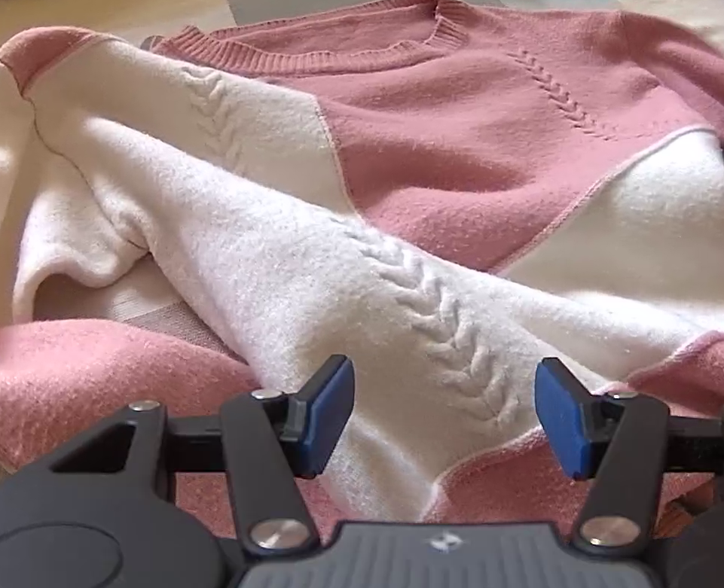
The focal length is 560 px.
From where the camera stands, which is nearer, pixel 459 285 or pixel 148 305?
pixel 459 285

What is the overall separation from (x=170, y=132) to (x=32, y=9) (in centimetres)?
23.0

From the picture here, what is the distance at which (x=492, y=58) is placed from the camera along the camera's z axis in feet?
1.185

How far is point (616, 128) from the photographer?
0.334m

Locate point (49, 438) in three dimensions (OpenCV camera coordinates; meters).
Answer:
(-0.082, 0.039, 0.127)

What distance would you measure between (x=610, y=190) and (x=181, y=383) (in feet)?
0.625

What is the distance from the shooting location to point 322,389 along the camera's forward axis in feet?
0.392

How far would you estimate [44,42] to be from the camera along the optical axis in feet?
0.804

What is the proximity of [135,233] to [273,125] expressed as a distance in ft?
0.286

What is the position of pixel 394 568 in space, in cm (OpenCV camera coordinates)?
(0.3, 3.2, 5.9)

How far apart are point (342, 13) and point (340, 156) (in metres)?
0.171

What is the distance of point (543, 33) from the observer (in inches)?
15.73

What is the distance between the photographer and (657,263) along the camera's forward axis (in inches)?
8.73

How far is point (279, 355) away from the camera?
18.0 cm

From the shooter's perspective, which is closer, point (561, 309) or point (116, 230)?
point (561, 309)

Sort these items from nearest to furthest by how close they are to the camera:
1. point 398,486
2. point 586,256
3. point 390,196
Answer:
point 398,486 < point 586,256 < point 390,196

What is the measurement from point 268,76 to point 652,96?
0.281 meters

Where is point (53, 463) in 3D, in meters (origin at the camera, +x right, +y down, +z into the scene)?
(-0.050, 0.028, 0.078)

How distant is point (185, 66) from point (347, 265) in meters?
0.160

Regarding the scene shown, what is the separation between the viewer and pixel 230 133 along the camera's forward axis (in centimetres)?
26.9

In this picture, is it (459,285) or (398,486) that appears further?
(459,285)

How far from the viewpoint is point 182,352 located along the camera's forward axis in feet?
0.608

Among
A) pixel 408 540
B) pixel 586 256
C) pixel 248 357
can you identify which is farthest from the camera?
pixel 586 256
